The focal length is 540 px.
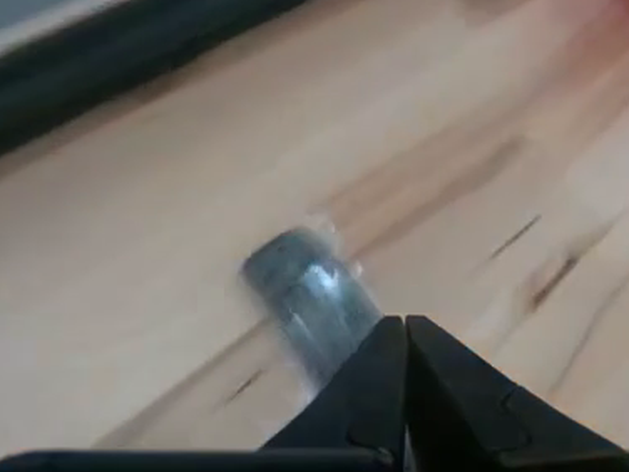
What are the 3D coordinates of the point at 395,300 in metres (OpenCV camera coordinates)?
(0.027, 0.021, 0.179)

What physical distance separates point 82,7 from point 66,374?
0.398 ft

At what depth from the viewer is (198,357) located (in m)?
0.166

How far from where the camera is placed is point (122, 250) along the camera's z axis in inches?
6.94

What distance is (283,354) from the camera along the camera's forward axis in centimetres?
16.9

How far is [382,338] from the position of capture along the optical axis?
0.091 m

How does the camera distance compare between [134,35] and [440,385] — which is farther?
[134,35]

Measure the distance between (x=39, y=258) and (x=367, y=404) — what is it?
14.0cm

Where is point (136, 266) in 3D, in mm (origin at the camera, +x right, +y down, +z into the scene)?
(-55, 10, 175)

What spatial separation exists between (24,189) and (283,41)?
105 millimetres

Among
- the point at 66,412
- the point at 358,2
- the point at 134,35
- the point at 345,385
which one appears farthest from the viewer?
the point at 358,2

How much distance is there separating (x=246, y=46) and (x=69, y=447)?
0.484 ft

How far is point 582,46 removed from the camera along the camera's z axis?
0.746ft

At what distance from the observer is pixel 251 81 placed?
20.4 cm

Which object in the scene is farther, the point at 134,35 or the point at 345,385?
the point at 134,35

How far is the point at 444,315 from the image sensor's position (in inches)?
7.02

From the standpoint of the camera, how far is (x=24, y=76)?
7.08 inches

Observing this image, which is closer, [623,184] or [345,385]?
[345,385]

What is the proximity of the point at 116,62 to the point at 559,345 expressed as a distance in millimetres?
180

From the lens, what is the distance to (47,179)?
0.597ft

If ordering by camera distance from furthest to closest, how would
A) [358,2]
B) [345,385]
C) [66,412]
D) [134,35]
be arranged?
[358,2], [134,35], [66,412], [345,385]

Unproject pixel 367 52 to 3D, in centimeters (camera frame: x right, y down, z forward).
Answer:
(2.1, -7.2, 21.3)

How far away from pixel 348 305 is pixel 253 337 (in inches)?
1.24
